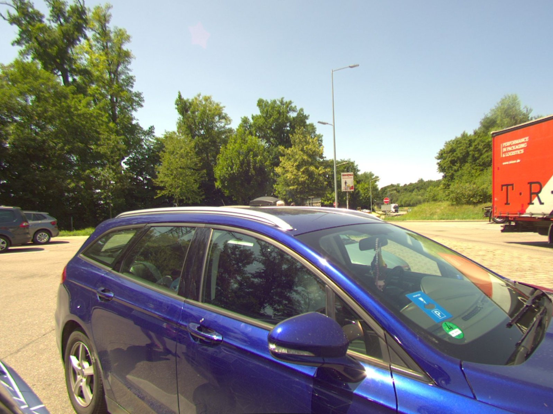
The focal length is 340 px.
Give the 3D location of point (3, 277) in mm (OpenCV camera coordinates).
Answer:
(-6283, 1589, 8066)

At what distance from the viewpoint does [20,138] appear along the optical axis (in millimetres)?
23007

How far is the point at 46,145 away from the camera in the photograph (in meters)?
25.6

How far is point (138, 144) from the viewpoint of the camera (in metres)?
40.7

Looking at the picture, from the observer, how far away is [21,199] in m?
25.5

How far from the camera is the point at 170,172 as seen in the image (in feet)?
108

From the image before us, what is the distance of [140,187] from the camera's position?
4021 centimetres

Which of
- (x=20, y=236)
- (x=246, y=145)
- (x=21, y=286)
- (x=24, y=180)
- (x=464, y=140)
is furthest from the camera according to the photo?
(x=464, y=140)

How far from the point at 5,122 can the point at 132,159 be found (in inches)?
520

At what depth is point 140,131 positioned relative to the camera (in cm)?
4321

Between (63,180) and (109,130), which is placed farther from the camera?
(109,130)

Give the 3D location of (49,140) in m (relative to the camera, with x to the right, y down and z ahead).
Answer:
(-16.29, -4.63, 25.09)

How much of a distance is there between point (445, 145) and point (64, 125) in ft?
157

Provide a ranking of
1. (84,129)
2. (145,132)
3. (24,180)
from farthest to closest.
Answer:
1. (145,132)
2. (84,129)
3. (24,180)

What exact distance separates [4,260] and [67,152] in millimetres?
16227

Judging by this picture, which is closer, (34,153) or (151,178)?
(34,153)

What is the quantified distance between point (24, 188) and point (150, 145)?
15957 mm

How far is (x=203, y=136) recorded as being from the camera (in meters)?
47.6

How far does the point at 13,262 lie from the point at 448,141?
2070 inches

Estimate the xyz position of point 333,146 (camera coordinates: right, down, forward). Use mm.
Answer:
(4528, -4627, 27016)

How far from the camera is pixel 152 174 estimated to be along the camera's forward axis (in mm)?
37834

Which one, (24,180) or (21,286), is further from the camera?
(24,180)

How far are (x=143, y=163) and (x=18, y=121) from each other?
553 inches
